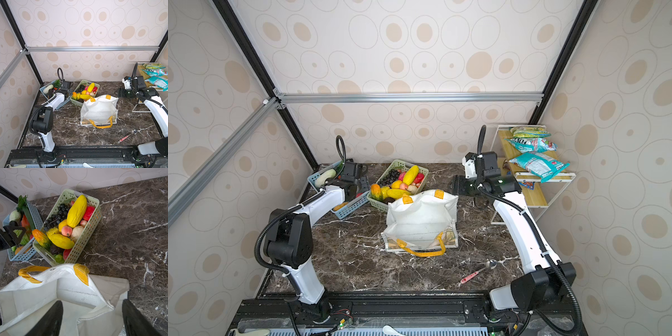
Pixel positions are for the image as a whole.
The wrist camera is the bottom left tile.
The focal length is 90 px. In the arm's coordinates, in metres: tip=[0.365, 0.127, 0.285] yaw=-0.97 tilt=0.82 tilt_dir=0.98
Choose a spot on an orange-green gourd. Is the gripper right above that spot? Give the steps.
Orange-green gourd: pixel (41, 237)
Where the gripper would land: (119, 286)
Gap right in the picture ≈ -0.300 m
Gap up in the picture ≈ 0.189 m
Picture right, in the arm's axes = (cos(yaw), sin(yaw)) = (cos(-0.97), sin(-0.97)) = (0.565, -0.825)
Picture up, in the arm's axes = (-sin(yaw), cos(yaw)) = (0.825, 0.565)
Move = gap right × picture right + gap up × picture up = -0.300 × (0.565, -0.825) + 0.189 × (0.825, 0.565) = (-0.014, 0.354) m
Target = tip + move = (0.365, 0.127) + (-0.014, 0.354) = (0.351, 0.481) m
Length of the move = √((-0.014)² + 0.354²) = 0.354 m
Lined up (within 0.02 m)? 0.354 ≥ 0.02, so no
